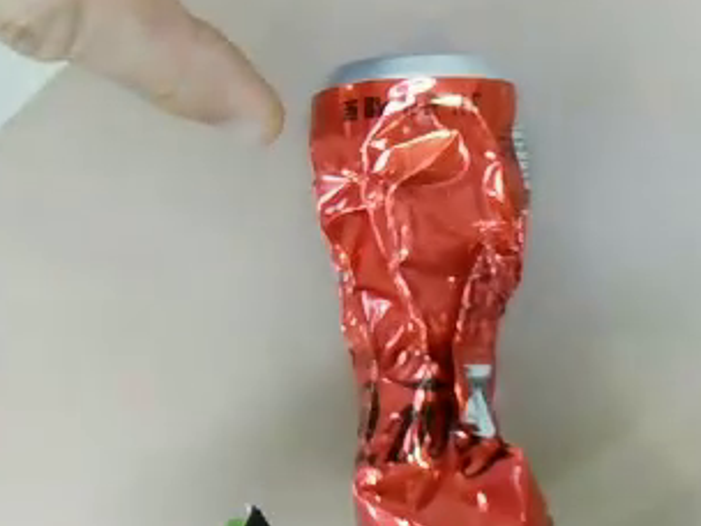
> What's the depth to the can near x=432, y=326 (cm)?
Around 20cm.
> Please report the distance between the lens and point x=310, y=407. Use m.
Depth: 0.25m.
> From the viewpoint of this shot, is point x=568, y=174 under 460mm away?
Yes.
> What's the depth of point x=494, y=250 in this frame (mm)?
Close to 198mm.
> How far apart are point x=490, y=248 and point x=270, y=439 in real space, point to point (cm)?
10cm
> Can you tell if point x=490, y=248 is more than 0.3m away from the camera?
No.
